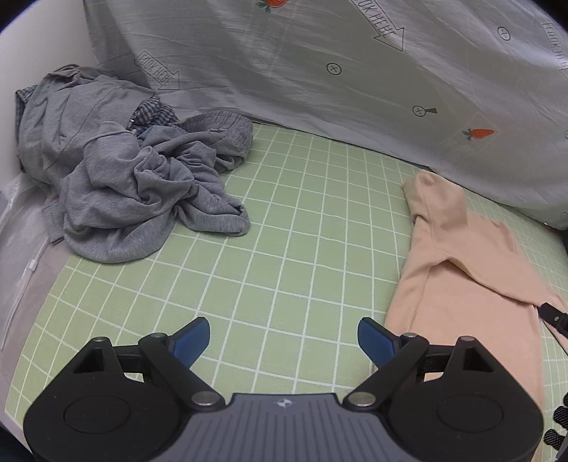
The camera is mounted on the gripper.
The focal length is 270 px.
Which is closest to the camera between the green grid mat at (284, 227) and the surface at (343, 295)?

The surface at (343, 295).

Tell me which of the surface at (351, 105) and the surface at (134, 187) is more distant from the lens.

The surface at (351, 105).

Who is nearer to the camera, the surface at (118, 134) or the surface at (231, 391)?

The surface at (231, 391).

I'd like to know the distance between the surface at (134, 187) and the green grid mat at (284, 227). Use cm. Don't use digits.

Twenty-one centimetres.

How far is the surface at (231, 391) to the surface at (118, 134)? Use cm. Don't use digits.

Thirty-five centimetres.

